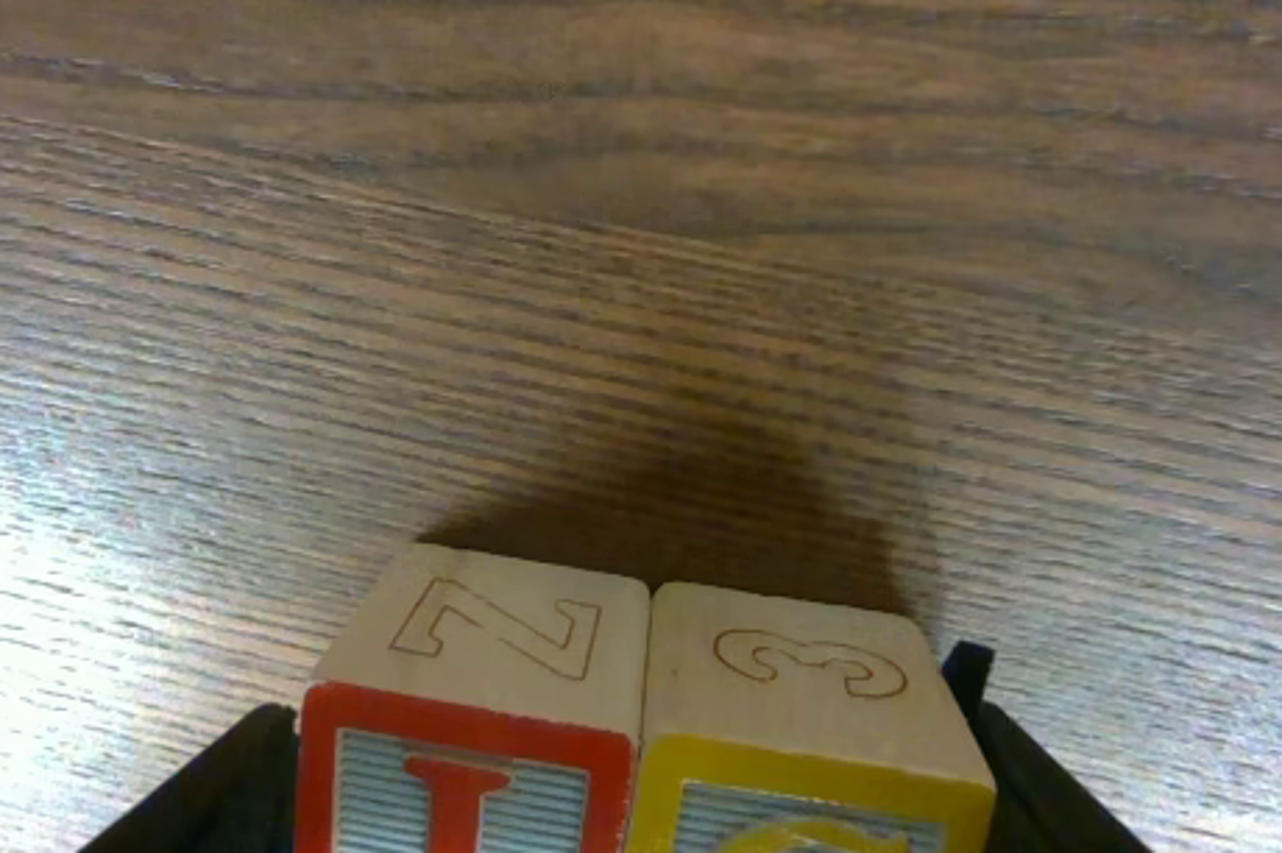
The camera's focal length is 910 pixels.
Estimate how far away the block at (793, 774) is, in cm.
7.5
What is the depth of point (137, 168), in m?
0.098
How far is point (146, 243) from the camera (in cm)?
10.0
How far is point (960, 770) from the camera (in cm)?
7.5
